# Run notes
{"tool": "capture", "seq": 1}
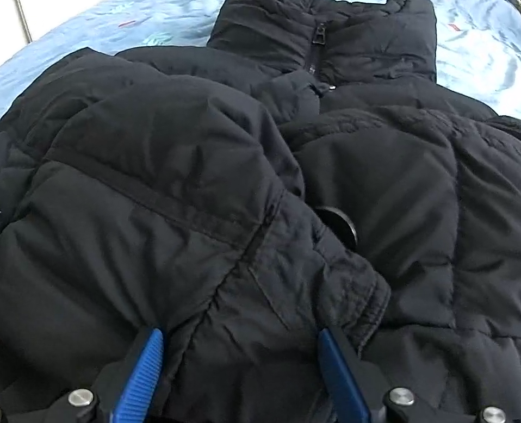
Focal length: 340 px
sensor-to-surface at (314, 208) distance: 15 centimeters
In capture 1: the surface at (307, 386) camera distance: 10 centimeters
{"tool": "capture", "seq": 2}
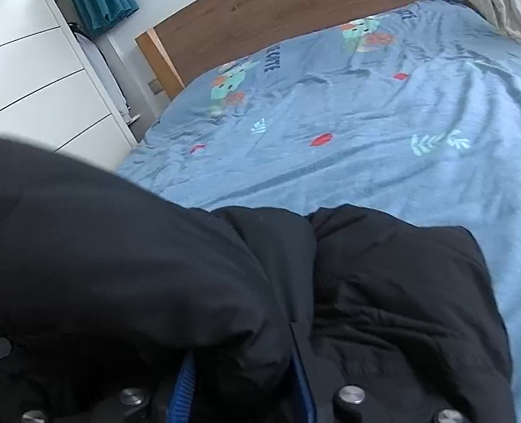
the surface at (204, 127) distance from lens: 104 centimeters
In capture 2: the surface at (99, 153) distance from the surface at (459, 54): 153 centimeters
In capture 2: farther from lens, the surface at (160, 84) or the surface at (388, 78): the surface at (160, 84)
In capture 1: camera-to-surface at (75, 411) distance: 6 centimeters
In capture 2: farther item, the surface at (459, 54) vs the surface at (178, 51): the surface at (178, 51)
